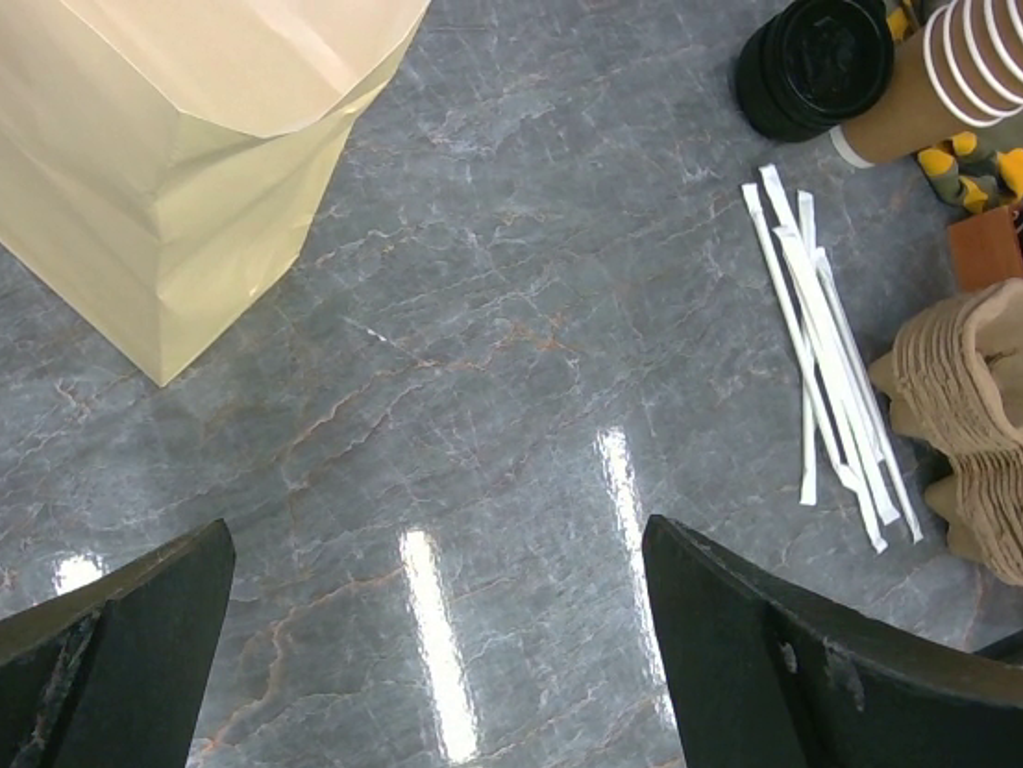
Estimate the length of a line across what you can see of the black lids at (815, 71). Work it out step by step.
Physical size ≈ 10.6 cm
Endpoints: (733, 71), (892, 71)
Apparent size = 892 - 733 = 159 px
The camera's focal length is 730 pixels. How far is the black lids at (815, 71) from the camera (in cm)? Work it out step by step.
Distance = focal length × physical size / apparent size = 730 × 10.6 / 159 = 48.7 cm
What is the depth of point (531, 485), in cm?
44.9
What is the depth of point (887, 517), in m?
0.548
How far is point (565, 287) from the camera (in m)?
0.473
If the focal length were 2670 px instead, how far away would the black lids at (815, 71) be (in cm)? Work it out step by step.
Distance = focal length × physical size / apparent size = 2670 × 10.6 / 159 = 178.0 cm
